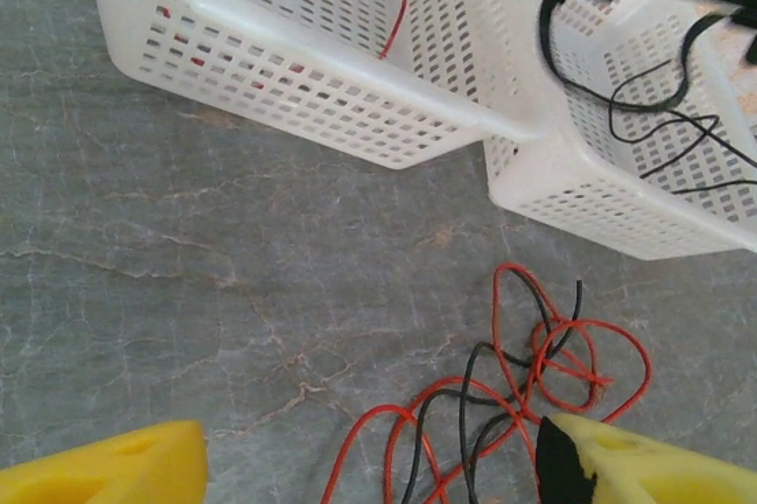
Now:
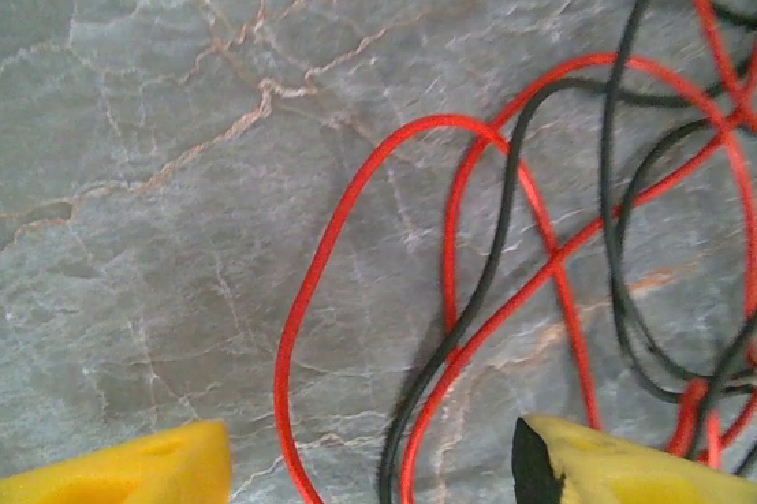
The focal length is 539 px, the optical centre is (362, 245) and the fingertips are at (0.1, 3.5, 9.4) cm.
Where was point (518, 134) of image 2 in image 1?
[421, 416]
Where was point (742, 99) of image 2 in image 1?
[524, 403]
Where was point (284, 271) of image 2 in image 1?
[306, 485]
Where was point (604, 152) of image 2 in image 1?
[461, 427]
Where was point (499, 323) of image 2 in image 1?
out of view
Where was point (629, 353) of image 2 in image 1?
out of view
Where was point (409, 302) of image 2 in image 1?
out of view
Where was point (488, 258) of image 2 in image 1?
[408, 484]
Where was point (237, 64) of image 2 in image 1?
[290, 374]
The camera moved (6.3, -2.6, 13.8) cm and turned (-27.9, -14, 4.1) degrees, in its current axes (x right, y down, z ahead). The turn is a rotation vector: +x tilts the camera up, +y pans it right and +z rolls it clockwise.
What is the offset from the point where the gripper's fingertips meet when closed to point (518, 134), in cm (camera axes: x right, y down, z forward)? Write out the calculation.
In image 1: (421, 416)
Lens distortion: small
Without the rotation = (421, 416) rotated by (27.9, 14, -4.1) degrees = (562, 138)
Disparity in x = 562 - 518 = 44 px
Pixels from centre = 562 - 362 = 200 px
Depth = (focal length · move right - pixels from centre · move ahead) / disparity = (539 · 6.3 - 200 · 13.8) / 44 = (3395.7 - 2760) / 44 = 635.7 / 44 = 14.4 cm
Right of the camera = (x - centre x) · depth / focal length = (518 - 362) · 14.4 / 539 = 4.2 cm
Down from the camera = (y - centre y) · depth / focal length = (134 - 245) · 14.4 / 539 = -3.0 cm
Offset = (right, down, depth) - fingertips = (4.2, -3.0, 14.4) - (0.1, 3.5, 9.4) = (4.1, -6.5, 5.0) cm
Between the fingers? no
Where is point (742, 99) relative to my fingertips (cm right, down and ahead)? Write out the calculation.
In image 1: (524, 403)
Lens distortion: small
Without the rotation = (524, 403) rotated by (27.9, 14, -4.1) degrees = (683, 118)
Disparity in x = 683 - 742 = -59 px
Pixels from centre = 683 - 362 = 321 px
Depth = (focal length · move right - pixels from centre · move ahead) / disparity = (539 · 6.3 - 321 · 13.8) / (-59) = (3395.7 - 4429.8) / (-59) = -1034.1 / (-59) = 17.5 cm
Right of the camera ≈ 12.5 cm
Down from the camera ≈ -4.8 cm
Offset = (right, down, depth) - fingertips = (12.5, -4.8, 17.5) - (0.1, 3.5, 9.4) = (12.4, -8.3, 8.1) cm
Between the fingers? no
